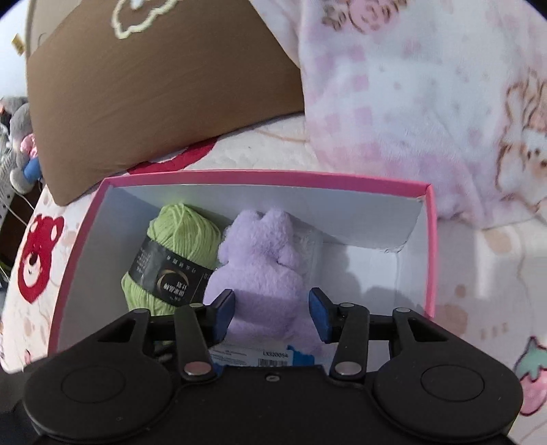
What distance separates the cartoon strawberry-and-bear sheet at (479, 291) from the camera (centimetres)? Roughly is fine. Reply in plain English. The cartoon strawberry-and-bear sheet at (479, 291) is at a depth of 16 centimetres.
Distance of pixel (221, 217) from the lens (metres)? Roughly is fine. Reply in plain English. The camera sees pixel (221, 217) at a depth of 0.23 metres.
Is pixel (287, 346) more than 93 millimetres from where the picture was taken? Yes
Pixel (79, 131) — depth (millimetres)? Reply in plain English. Pixel (79, 131) appears at a camera distance of 285 millimetres.
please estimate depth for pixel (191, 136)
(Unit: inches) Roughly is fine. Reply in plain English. The camera sees pixel (191, 136) at a depth of 12 inches.
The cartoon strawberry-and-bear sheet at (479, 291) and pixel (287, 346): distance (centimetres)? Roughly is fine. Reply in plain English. The distance of the cartoon strawberry-and-bear sheet at (479, 291) from pixel (287, 346) is about 17 centimetres.
